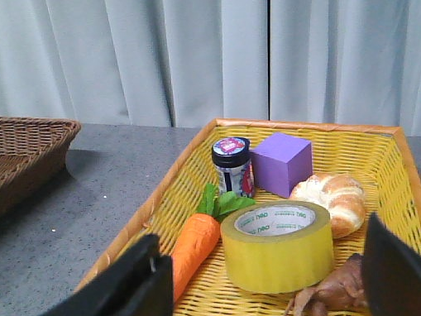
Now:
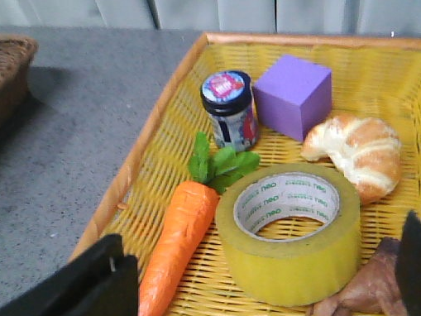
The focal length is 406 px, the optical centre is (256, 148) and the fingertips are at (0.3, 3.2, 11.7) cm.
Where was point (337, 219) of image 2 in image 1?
[313, 223]
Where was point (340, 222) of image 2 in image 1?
[315, 224]
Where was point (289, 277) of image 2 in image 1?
[277, 263]
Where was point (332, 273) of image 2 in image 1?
[309, 264]
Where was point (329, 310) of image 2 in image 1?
[308, 296]
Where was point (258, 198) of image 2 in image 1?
[253, 225]
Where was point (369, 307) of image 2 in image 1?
[340, 300]
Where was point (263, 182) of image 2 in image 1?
[257, 211]
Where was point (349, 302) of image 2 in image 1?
[323, 292]
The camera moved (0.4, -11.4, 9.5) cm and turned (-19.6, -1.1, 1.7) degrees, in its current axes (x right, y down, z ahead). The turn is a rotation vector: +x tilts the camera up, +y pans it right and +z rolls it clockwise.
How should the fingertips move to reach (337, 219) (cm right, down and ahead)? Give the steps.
Match in image 1: (313, 223)
Lens distortion: small
With the camera's turn undone = (313, 223) rotated by (19.6, 1.1, -1.7) degrees = (321, 81)
Disparity in y = 81 - 219 = -138 px
Pixels from centre = 81 - 148 = -67 px
Depth = (focal length · move down - pixels from centre · move ahead) / disparity = (406 · (-11.4) - (-67) · 9.5) / (-138) = (-4628.4 - (-636.5)) / (-138) = -3991.9 / (-138) = 28.9 cm
Right of the camera = (x - centre x) · depth / focal length = (337 - 256) · 28.9 / 406 = 5.8 cm
Down from the camera = (y - centre y) · depth / focal length = (219 - 148) · 28.9 / 406 = 5.1 cm
From the fingertips = (right, down, depth) - fingertips = (5.8, 5.1, 28.9) - (0.3, 3.2, 11.7) = (5.5, 1.9, 17.2) cm
Between the fingers? no
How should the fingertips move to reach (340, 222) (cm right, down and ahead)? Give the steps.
Match in image 1: (315, 224)
Lens distortion: small
With the camera's turn undone = (315, 224) rotated by (19.6, 1.1, -1.7) degrees = (323, 82)
Disparity in y = 82 - 222 = -140 px
Pixels from centre = 82 - 148 = -66 px
Depth = (focal length · move down - pixels from centre · move ahead) / disparity = (406 · (-11.4) - (-66) · 9.5) / (-140) = (-4628.4 - (-627)) / (-140) = -4001.4 / (-140) = 28.6 cm
Right of the camera = (x - centre x) · depth / focal length = (340 - 256) · 28.6 / 406 = 5.9 cm
Down from the camera = (y - centre y) · depth / focal length = (222 - 148) · 28.6 / 406 = 5.2 cm
From the fingertips = (right, down, depth) - fingertips = (5.9, 5.2, 28.6) - (0.3, 3.2, 11.7) = (5.6, 2.0, 16.9) cm
Between the fingers? no
